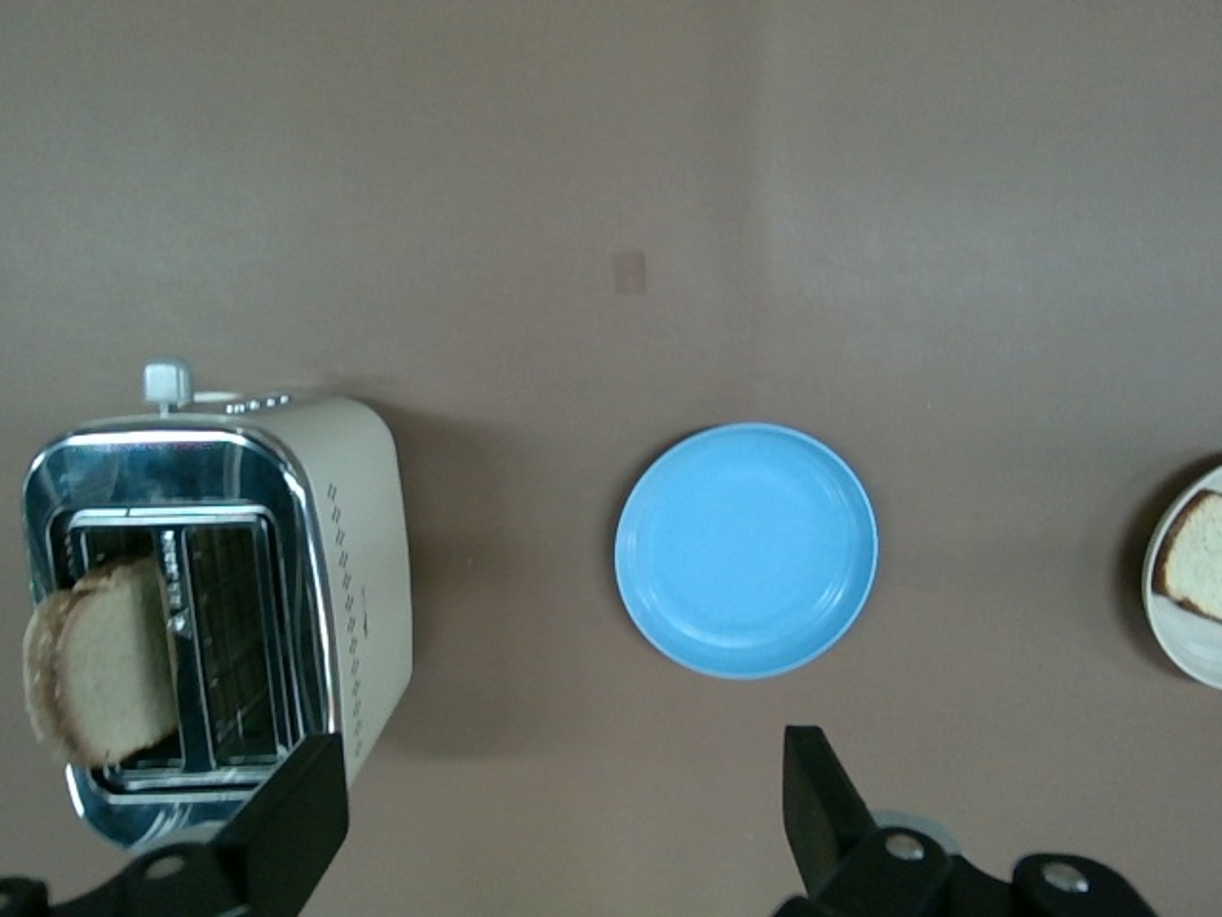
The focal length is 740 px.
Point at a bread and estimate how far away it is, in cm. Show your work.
Location: (100, 673)
Edge pixels: (87, 575), (108, 762)
Size in the image = sqrt((108 - 87)^2 + (762 - 575)^2) = 188 px
True size ≈ 9.7 cm
Distance from the camera = focal length * true size / size in the image = 740 * 9.7 / 188 = 38.2 cm
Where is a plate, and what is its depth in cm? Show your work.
Location: (749, 533)
Edge pixels: (615, 551), (877, 551)
Size in the image = 877 - 615 = 262 px
True size ≈ 19.9 cm
Distance from the camera = focal length * true size / size in the image = 740 * 19.9 / 262 = 56.2 cm
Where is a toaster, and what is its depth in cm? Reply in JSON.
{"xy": [264, 501], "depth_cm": 37.8}
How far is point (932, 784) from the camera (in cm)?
61.9
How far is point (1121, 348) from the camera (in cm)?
55.8
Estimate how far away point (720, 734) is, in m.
0.606
